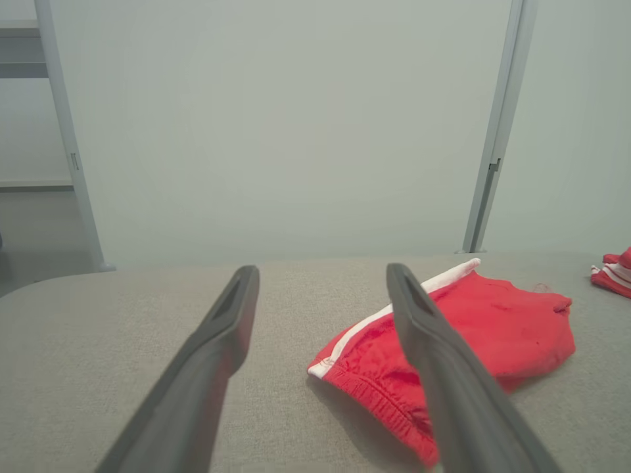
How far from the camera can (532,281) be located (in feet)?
1.527

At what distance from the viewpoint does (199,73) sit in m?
0.685

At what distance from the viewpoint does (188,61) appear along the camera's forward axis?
675 millimetres

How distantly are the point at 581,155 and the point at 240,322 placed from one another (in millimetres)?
1138

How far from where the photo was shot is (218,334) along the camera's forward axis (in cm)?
7.4

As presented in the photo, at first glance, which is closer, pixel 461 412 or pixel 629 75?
pixel 461 412

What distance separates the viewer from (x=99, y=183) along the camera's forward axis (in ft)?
2.388

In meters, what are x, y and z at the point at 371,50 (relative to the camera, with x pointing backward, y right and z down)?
(-0.716, 0.122, -0.408)

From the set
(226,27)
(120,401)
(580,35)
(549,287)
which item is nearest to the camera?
(120,401)

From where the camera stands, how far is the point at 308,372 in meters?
0.269

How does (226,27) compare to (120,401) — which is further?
(226,27)

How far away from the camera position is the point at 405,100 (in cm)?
76.5

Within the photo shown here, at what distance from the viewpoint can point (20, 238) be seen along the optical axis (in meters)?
1.694

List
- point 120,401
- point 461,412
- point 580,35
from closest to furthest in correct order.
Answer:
point 461,412, point 120,401, point 580,35

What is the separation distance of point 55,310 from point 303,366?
1.026 feet

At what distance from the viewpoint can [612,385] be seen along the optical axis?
27.6cm

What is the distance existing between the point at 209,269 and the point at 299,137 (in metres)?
0.406

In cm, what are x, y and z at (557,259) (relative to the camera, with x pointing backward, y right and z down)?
(-56.1, 43.8, 4.1)

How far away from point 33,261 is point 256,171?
4.594 ft

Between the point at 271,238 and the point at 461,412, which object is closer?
the point at 461,412

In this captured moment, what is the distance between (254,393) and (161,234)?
624 millimetres

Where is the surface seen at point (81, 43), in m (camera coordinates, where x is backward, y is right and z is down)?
(-0.638, -0.453, -0.375)

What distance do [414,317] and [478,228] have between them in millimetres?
940
